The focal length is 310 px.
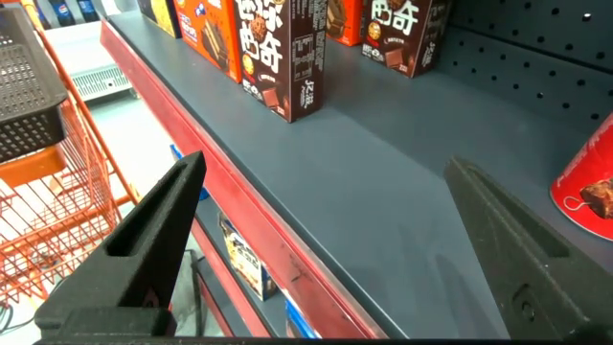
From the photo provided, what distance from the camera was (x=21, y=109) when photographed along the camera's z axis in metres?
0.44

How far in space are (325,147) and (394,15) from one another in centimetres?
22.8

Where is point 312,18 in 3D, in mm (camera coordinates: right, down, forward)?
(7, -141, 284)

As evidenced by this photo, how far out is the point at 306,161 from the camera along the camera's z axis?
0.956ft

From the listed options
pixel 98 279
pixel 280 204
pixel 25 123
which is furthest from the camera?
pixel 25 123

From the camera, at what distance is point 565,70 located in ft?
1.10

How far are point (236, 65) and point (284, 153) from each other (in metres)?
0.15

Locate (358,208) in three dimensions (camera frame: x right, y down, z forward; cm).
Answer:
(4.3, 2.9, 25.2)

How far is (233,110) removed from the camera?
13.98 inches

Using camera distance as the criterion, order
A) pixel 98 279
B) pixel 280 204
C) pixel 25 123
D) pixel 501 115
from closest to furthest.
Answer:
pixel 98 279, pixel 280 204, pixel 501 115, pixel 25 123

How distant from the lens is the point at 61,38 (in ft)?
4.87

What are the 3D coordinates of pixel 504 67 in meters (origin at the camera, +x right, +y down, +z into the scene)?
(0.244, -0.129, 0.379)

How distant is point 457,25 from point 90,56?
1.77m

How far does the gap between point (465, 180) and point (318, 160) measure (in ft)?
0.62

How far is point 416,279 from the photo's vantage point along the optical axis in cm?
20.9

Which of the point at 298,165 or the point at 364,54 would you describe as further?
the point at 364,54

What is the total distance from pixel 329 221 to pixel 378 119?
0.476 ft

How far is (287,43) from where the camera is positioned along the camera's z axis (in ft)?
0.94

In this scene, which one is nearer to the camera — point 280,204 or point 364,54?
point 280,204

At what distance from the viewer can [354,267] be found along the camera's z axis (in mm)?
220

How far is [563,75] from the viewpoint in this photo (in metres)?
0.34

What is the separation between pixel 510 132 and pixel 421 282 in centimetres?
20.6
